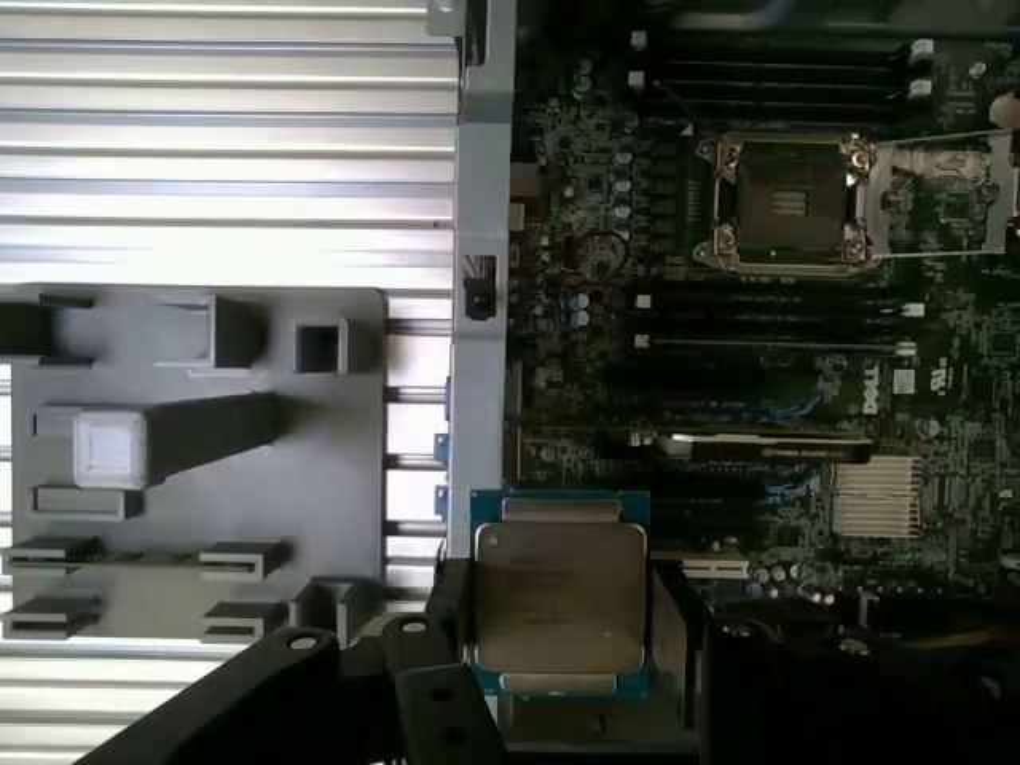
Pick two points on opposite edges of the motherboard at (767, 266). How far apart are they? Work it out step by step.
Physical span ≈ 30.4 cm
Opposite edges: (760, 598), (772, 39)
Span in pixels = √((772 − 760)² + (598 − 39)²) = 559 px
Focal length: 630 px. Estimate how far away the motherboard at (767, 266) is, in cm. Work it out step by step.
Distance = focal length × physical span / span in pixels = 630 × 30.4 / 559 = 34.3 cm
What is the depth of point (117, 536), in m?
0.367
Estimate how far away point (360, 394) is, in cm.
36.3
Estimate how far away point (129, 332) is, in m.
0.362
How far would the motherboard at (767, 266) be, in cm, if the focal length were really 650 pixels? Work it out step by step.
Distance = focal length × physical span / span in pixels = 650 × 30.4 / 559 = 35.3 cm
